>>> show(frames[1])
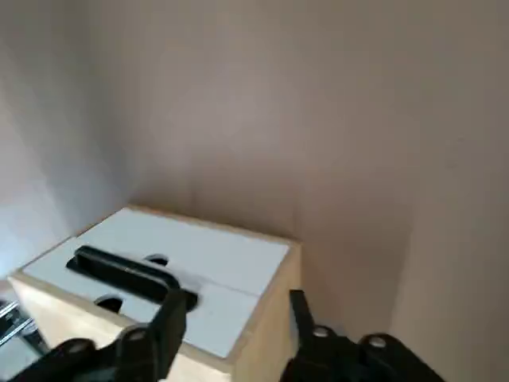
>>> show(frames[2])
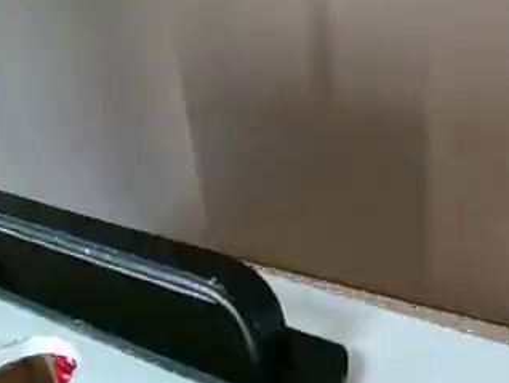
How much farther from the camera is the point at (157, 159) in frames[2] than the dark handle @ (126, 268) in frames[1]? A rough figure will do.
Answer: 8 cm
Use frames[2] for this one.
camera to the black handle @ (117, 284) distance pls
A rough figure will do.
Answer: 21 cm
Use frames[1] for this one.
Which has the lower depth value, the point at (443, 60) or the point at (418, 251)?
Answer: The point at (443, 60)
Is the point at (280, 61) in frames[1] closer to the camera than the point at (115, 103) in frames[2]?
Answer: Yes
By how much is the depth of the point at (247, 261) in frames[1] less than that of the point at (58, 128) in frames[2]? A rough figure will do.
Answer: 10 cm
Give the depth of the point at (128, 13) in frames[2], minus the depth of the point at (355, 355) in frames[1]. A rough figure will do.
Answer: 30 cm
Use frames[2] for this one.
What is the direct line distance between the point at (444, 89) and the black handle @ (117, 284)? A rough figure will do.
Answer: 18 cm
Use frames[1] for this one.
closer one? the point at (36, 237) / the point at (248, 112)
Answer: The point at (248, 112)
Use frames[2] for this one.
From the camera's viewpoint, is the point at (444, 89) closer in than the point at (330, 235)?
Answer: Yes
